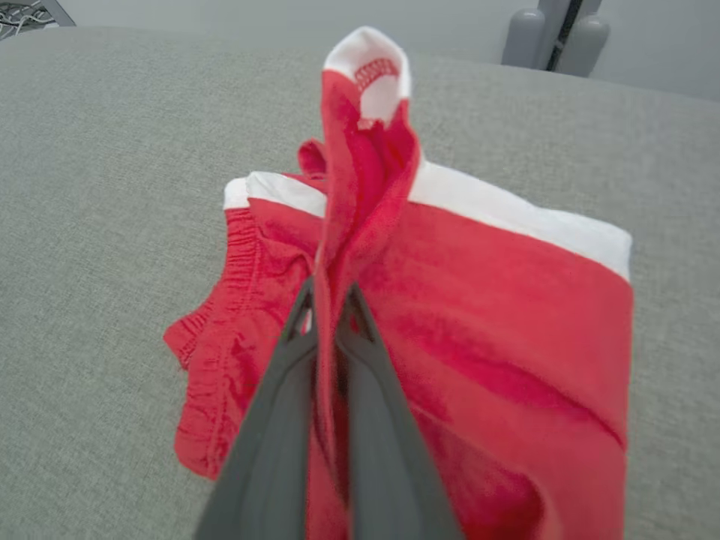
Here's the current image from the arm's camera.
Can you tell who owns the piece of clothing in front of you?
No, I can't tell who owns it from the picture.

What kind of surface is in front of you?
A flat, speckled grey surface

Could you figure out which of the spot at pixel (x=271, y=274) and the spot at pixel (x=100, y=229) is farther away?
the spot at pixel (x=100, y=229)

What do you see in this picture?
My gripper is holding up part of a red garment with white trim, with the rest of it lying crumpled on a grey surface.

